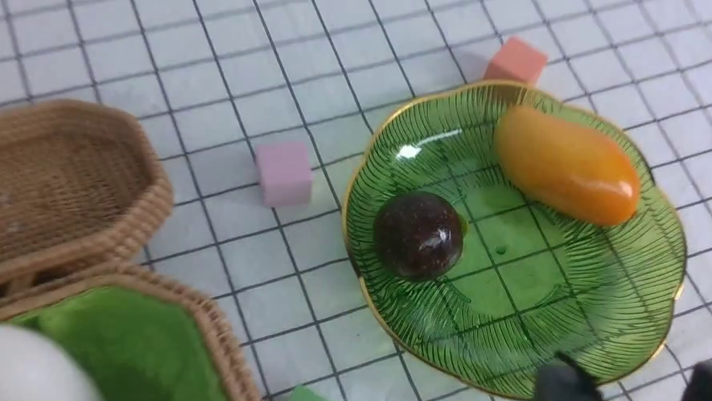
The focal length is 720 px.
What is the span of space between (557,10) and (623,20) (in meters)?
0.058

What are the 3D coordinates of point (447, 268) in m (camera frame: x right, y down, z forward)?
(0.060, 0.044, 0.471)

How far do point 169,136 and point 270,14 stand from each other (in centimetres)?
13.6

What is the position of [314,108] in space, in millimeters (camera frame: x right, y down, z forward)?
(-32, -71, 561)

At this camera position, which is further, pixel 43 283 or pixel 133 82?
pixel 133 82

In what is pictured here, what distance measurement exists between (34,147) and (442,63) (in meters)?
0.313

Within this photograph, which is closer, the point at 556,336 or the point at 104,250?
the point at 104,250

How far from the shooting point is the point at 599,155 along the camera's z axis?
0.492 m

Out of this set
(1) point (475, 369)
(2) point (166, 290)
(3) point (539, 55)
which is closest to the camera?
(2) point (166, 290)

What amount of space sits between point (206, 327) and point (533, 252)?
0.838 feet

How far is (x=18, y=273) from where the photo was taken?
378mm

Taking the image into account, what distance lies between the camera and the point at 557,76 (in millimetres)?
595

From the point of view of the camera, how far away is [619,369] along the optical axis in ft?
1.538

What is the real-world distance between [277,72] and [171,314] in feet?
0.822

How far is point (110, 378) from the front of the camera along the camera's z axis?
1.394 feet

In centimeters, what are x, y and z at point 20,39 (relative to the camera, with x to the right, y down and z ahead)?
(-25.4, -12.2, 55.8)

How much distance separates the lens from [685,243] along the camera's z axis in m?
0.501

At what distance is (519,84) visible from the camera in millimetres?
539

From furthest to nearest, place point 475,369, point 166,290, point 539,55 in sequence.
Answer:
point 539,55 → point 475,369 → point 166,290

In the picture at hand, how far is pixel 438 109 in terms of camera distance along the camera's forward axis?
0.525 meters

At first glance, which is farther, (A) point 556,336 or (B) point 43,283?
(A) point 556,336

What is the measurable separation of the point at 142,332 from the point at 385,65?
292 millimetres

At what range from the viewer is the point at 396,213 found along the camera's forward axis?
459mm
